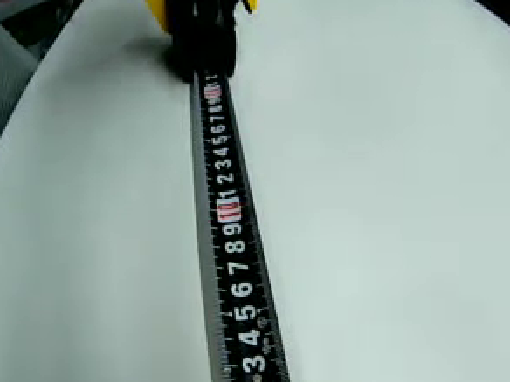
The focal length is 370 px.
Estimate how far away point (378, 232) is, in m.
0.169
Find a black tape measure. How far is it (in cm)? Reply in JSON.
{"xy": [254, 379], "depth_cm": 12.4}
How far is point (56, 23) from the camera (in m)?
1.010
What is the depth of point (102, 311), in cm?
14.9
